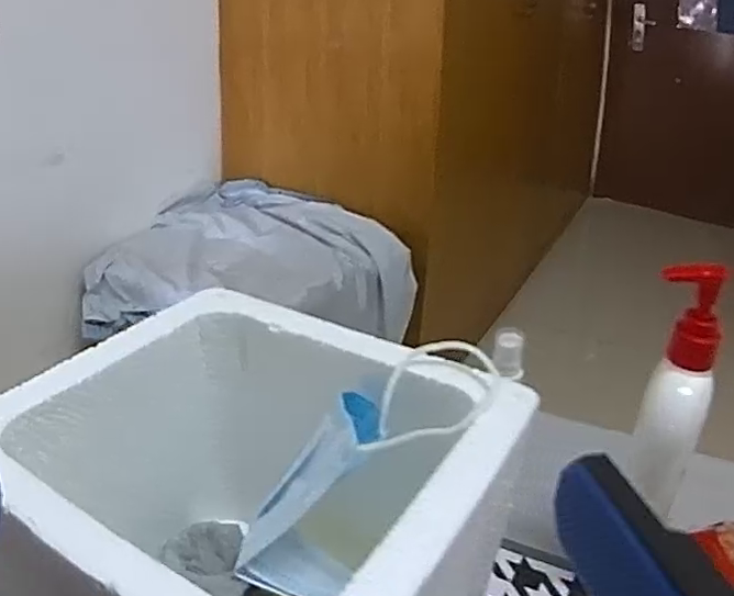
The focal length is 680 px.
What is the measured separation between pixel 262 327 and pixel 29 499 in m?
0.152

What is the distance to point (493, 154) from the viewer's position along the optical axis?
182.7 cm

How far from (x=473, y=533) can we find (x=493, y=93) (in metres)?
1.636

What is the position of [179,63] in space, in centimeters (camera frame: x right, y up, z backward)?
(-43.1, 55.3, -146.9)

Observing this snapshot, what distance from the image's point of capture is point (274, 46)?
1510 millimetres

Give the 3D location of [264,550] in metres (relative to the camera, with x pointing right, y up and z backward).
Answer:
(-0.046, -0.121, -0.304)

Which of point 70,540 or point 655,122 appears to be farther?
point 655,122

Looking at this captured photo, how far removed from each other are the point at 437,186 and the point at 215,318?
1205 mm

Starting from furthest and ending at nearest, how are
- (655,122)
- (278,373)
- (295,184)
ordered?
(655,122) → (295,184) → (278,373)

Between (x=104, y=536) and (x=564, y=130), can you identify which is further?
(x=564, y=130)

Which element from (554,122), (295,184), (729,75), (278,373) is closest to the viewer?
(278,373)

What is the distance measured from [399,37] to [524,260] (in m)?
1.344

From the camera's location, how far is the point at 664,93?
3357 mm

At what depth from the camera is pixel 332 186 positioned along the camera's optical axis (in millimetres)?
1588

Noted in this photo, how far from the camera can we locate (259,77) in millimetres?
1562

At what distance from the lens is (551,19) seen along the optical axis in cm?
216.0

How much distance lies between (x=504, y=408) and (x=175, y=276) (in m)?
1.128

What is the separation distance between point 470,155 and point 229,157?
62.2 centimetres

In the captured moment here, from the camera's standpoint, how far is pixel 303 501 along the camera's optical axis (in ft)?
0.928

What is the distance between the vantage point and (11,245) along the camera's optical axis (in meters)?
1.181

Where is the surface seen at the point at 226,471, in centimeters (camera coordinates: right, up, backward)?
(-7.6, -9.7, -36.2)

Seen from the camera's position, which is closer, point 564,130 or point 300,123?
point 300,123

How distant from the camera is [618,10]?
10.813ft
